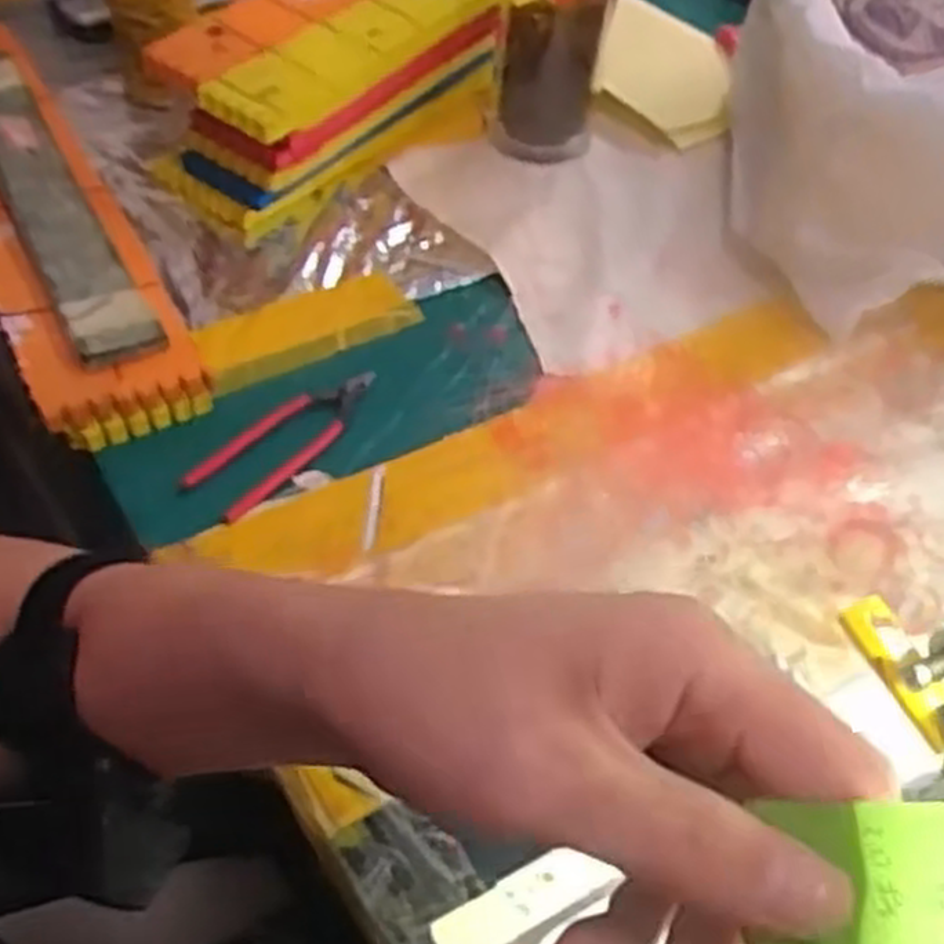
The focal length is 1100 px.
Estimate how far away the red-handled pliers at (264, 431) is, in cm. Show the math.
Edge pixels: (180, 491), (372, 373)
Actual size parallel to the image plane ≈ 11.1 cm
Apparent size = √((372 - 180)² + (491 - 373)²) = 225 px
Depth = focal length × actual size / apparent size = 1100 × 11.1 / 225 = 54.3 cm
